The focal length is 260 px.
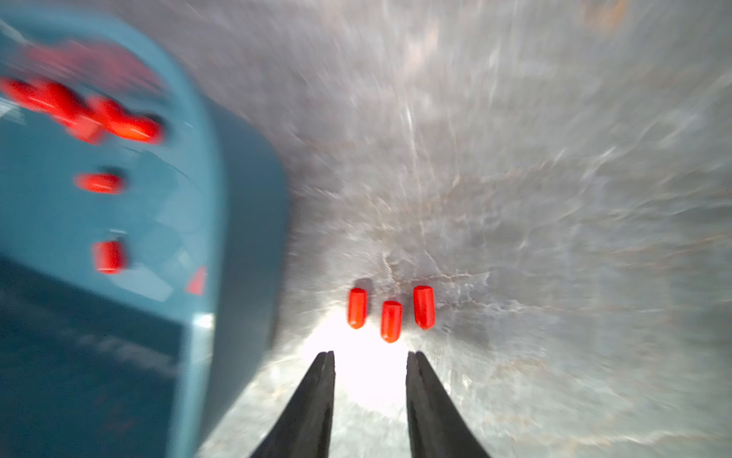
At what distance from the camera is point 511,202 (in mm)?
118

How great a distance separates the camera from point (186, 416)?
7.8 centimetres

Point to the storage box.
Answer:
[245,199]

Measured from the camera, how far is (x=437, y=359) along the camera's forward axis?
0.419 ft

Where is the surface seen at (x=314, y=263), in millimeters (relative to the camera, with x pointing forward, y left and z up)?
(137, 28, -19)

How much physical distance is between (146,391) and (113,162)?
124 mm

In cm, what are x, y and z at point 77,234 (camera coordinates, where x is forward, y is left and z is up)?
(16.2, 18.3, -0.6)

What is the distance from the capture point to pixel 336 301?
13.6 centimetres

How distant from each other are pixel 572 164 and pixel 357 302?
0.11 meters

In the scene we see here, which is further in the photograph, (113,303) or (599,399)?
(113,303)

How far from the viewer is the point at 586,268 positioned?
114 mm

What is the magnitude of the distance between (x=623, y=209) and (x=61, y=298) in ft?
1.04

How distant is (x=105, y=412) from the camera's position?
12.5 cm

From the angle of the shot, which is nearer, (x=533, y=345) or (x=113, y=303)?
(x=533, y=345)

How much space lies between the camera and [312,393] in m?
0.08

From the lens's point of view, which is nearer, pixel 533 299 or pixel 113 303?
pixel 533 299

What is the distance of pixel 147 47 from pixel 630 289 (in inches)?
7.69

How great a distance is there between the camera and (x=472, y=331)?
124mm
